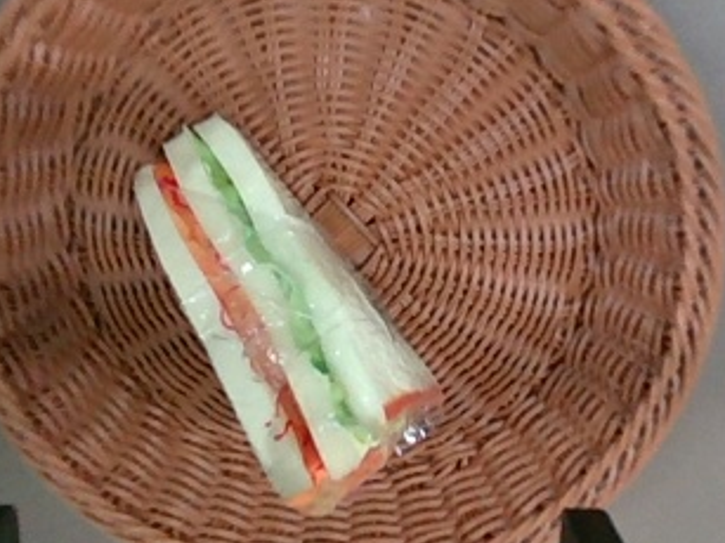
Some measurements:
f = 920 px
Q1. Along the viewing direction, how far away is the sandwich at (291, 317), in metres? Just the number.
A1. 0.307

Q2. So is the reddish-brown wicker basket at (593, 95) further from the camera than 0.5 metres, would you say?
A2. No

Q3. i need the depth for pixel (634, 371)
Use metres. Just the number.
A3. 0.357

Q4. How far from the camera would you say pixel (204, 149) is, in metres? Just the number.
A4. 0.346

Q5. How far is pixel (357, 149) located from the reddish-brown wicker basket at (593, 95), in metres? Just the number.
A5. 0.094

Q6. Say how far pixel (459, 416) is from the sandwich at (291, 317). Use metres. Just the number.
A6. 0.127

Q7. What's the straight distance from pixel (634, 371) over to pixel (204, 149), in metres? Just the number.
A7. 0.186

